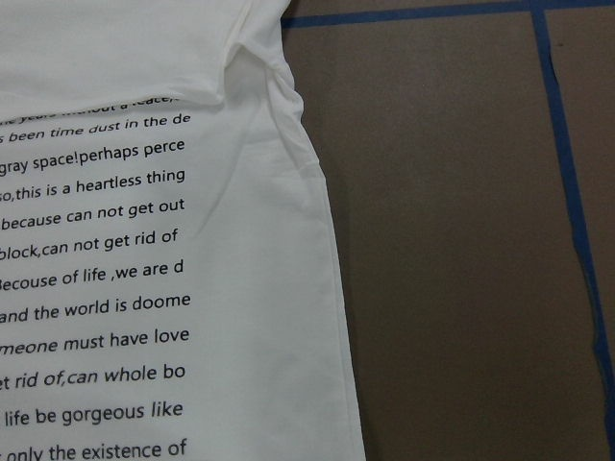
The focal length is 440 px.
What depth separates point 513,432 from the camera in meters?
0.26

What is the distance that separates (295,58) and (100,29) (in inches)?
6.31

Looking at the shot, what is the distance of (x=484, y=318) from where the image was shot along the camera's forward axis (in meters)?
0.28

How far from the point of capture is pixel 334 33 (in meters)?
0.35

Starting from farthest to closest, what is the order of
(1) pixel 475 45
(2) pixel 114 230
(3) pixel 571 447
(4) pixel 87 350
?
(1) pixel 475 45
(2) pixel 114 230
(4) pixel 87 350
(3) pixel 571 447

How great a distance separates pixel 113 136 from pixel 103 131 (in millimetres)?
10

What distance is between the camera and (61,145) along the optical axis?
1.071 ft

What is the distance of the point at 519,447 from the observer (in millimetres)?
256

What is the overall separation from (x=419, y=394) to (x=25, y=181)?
0.31 meters

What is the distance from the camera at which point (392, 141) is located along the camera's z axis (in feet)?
1.04

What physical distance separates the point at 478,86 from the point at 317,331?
0.21 meters

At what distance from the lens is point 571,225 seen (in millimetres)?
289

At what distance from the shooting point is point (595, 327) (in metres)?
0.27

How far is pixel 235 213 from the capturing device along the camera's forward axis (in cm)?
30.8

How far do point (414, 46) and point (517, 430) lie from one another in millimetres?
272

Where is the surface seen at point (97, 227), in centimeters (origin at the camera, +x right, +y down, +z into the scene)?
(-14.8, -0.1, 31.1)

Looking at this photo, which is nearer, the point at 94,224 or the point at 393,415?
the point at 393,415

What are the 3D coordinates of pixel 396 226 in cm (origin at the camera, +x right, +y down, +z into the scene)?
(5.9, -0.2, 29.9)

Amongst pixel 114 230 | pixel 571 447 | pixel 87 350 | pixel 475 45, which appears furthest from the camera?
pixel 475 45

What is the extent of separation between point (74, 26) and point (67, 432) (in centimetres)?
30.6

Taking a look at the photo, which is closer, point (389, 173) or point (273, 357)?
point (273, 357)

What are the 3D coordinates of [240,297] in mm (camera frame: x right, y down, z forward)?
(-45, 45, 291)

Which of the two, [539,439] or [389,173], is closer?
[539,439]
